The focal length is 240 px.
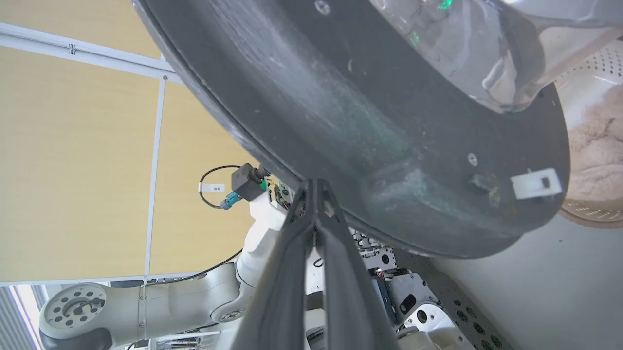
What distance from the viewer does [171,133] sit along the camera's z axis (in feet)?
3.13

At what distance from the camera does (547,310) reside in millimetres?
442

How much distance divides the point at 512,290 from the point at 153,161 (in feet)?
3.79

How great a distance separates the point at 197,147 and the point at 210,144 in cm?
5.4

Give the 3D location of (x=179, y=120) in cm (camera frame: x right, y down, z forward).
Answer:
(-52.1, -20.7, 94.9)

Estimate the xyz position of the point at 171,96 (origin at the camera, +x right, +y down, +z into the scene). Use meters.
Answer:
(-0.531, -0.292, 0.912)

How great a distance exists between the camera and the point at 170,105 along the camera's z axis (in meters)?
0.92

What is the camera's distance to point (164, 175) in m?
0.94

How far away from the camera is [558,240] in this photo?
0.45 metres

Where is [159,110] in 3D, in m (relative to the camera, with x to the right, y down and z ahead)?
(-0.577, -0.238, 0.909)

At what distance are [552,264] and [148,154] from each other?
121.2 centimetres

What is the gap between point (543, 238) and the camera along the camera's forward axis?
1.558 feet

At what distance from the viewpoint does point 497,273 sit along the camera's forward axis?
1.654ft

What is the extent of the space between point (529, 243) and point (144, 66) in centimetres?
123.3

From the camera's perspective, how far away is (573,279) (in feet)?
1.39

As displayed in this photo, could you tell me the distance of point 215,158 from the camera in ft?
3.43
